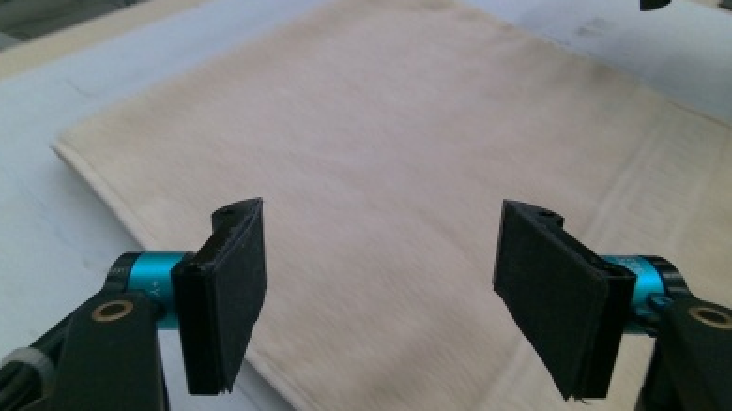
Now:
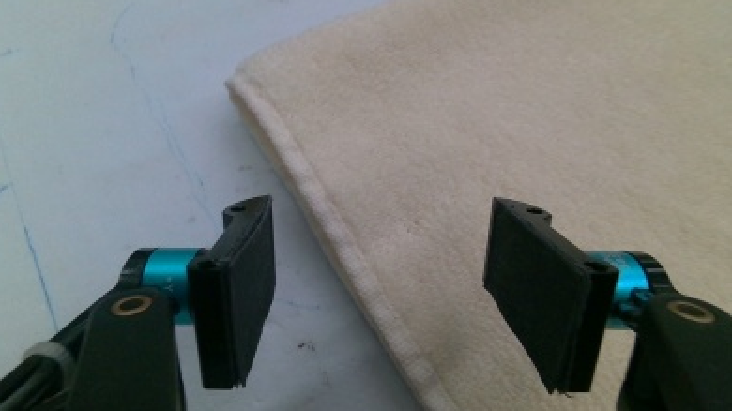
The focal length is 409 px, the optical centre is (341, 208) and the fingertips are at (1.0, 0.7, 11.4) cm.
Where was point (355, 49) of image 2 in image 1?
[129, 113]
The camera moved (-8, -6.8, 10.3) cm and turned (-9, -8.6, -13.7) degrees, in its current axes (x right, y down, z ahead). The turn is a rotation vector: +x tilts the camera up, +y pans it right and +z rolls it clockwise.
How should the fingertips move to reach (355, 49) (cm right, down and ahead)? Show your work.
Match in image 1: (129, 113)
Lens distortion: small
Corrected for the turn = (129, 113) rotated by (9, 8.6, 13.7) degrees = (227, 9)
Parallax in x = 227 - 355 = -128 px
Pixels from centre = 227 - 341 = -114 px
Depth = (focal length * move right - pixels from centre * move ahead) / parallax = (409 * (-8) - (-114) * 10.3) / (-128) = (-3272 - (-1174.2)) / (-128) = -2097.8 / (-128) = 16.4 cm
Right of the camera = (x - centre x) * depth / focal length = (355 - 341) * 16.4 / 409 = 0.6 cm
Down from the camera = (y - centre y) * depth / focal length = (49 - 208) * 16.4 / 409 = -6.4 cm
Offset = (right, down, depth) - fingertips = (0.6, -6.4, 16.4) - (1.0, 0.7, 11.4) = (-0.4, -7.1, 5.0) cm
Between the fingers? no
